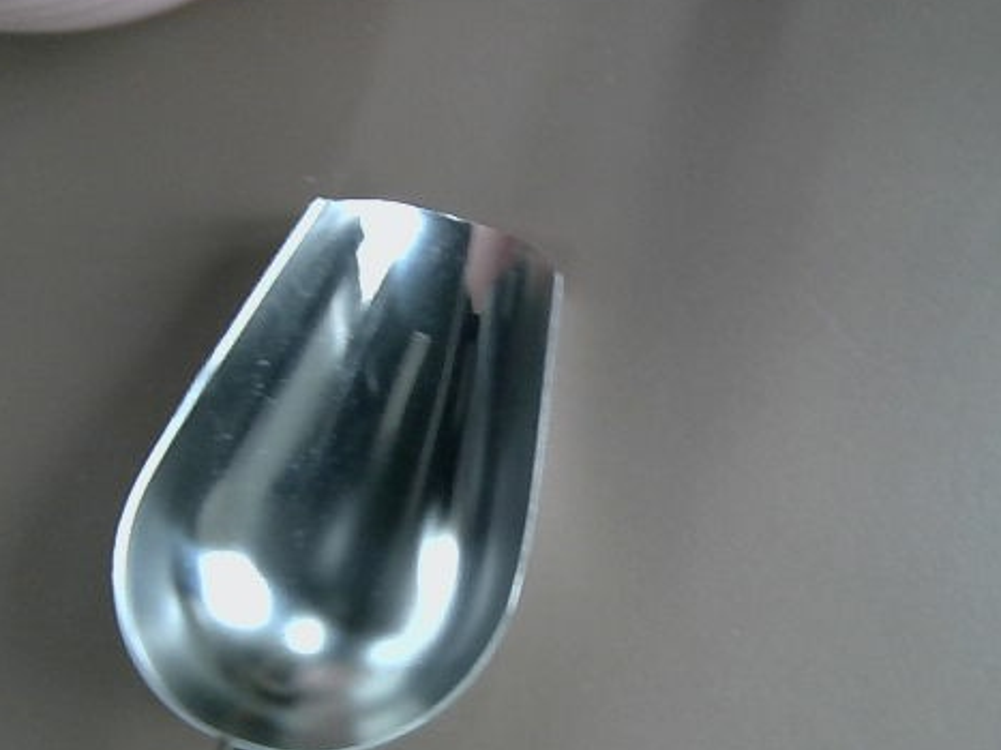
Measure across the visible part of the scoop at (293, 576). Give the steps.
True size ≈ 9.6 cm
Edges: (135, 486), (471, 678)
Size in the image = √((471 - 135)² + (678 - 486)²) = 387 px
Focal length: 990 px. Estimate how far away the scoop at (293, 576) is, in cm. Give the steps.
Distance from the camera = focal length × true size / size in the image = 990 × 9.6 / 387 = 24.6 cm
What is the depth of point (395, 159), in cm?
28.7
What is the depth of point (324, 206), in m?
0.26
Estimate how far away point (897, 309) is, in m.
0.27
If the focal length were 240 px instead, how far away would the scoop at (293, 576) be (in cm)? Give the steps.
Distance from the camera = focal length × true size / size in the image = 240 × 9.6 / 387 = 6.0 cm
